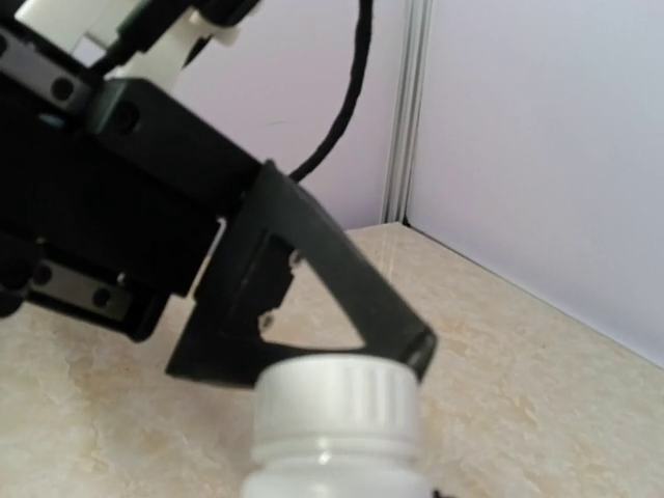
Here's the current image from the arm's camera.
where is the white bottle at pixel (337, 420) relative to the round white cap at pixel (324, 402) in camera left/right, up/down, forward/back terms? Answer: right 0.002 m / down 0.002 m / back 0.002 m
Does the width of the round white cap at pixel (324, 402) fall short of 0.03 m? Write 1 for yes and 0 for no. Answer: 1
